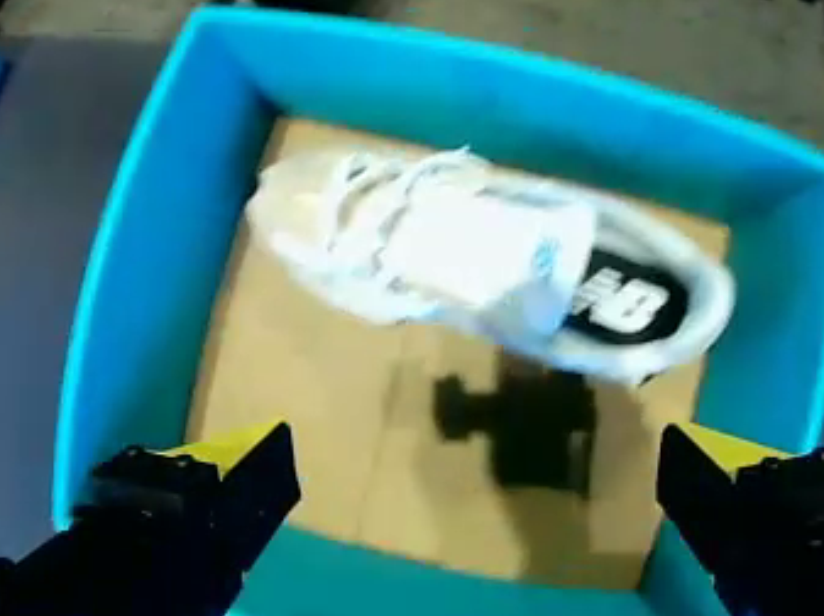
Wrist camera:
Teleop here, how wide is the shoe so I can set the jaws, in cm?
8.3

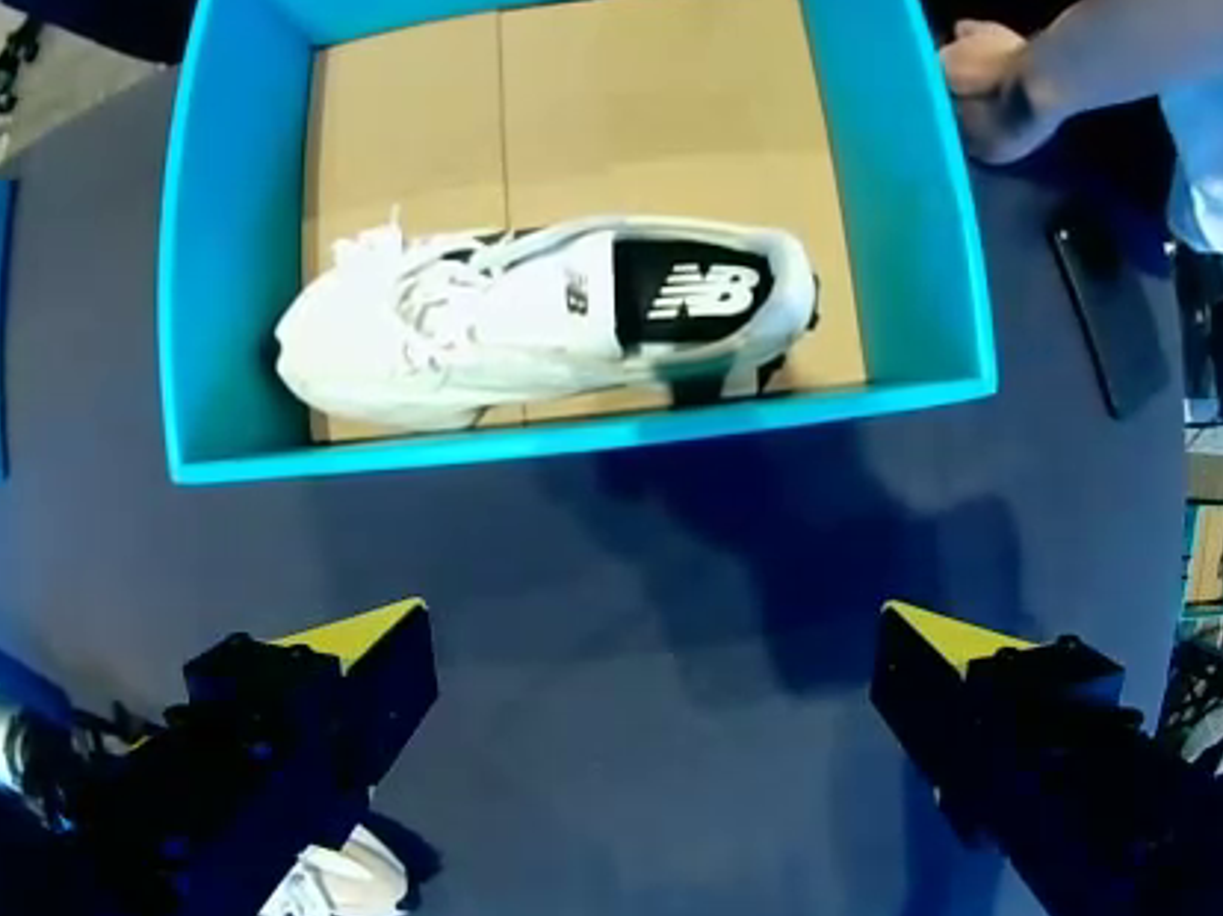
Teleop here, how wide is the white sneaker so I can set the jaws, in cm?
8.0

